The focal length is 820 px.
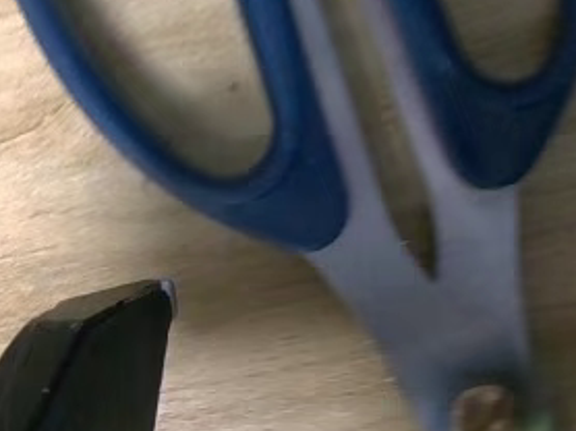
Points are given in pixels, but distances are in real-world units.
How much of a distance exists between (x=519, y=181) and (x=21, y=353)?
0.07 metres

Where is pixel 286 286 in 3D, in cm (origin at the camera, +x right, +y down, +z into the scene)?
(0.0, 1.0, 11.8)

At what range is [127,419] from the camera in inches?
3.43

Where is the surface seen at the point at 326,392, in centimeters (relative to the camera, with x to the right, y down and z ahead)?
(0.6, 2.6, 12.0)

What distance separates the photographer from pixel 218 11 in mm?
116

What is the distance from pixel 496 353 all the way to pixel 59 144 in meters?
0.07

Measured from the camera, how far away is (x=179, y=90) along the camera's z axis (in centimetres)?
11.7

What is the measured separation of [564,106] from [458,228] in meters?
0.02

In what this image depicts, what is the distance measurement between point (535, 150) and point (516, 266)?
17mm

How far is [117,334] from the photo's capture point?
0.09 metres

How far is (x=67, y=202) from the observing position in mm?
122

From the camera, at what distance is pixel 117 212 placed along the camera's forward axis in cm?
12.1

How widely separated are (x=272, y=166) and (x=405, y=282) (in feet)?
0.08

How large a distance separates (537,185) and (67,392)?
2.87 inches

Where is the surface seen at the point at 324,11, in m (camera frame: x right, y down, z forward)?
(0.005, -0.028, 0.112)

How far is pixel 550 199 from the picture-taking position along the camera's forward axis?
0.382ft

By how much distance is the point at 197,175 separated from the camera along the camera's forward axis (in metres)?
0.11

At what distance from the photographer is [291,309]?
0.390ft
